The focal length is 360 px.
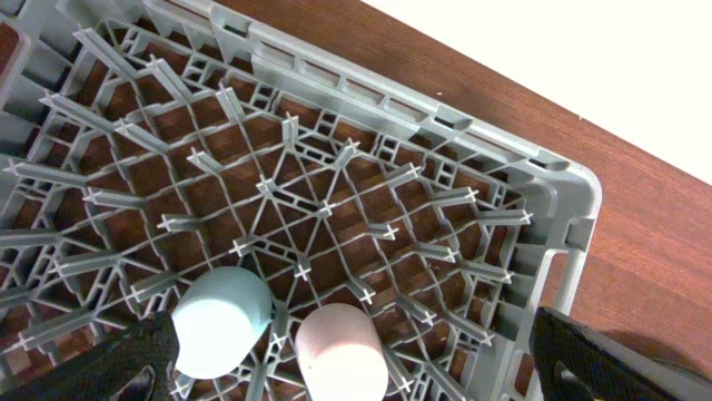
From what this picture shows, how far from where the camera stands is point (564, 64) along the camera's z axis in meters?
0.423

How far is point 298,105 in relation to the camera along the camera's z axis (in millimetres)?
367

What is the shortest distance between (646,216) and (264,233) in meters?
0.451

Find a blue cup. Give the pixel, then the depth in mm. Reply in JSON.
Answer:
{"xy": [223, 321], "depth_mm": 246}

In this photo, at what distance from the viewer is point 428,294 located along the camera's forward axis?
1.232 feet

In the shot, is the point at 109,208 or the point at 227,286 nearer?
the point at 227,286

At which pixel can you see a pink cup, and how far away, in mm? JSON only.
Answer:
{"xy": [338, 351], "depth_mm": 257}

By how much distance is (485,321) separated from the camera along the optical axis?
37.4cm

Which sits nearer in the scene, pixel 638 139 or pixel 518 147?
pixel 518 147

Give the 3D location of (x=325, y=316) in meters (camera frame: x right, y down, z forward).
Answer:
(-0.027, 0.100, 0.313)

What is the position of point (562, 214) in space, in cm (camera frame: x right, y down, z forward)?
(19.3, 1.2, 33.8)

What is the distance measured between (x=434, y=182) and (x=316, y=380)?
0.714 feet

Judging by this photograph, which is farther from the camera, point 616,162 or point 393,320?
point 616,162

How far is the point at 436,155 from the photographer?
1.229 ft

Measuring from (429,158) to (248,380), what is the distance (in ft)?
0.915

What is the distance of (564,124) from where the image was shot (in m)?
0.423

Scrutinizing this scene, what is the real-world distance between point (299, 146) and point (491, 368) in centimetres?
28.4

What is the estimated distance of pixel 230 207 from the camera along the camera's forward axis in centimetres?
34.2

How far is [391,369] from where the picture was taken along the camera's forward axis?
0.314 meters
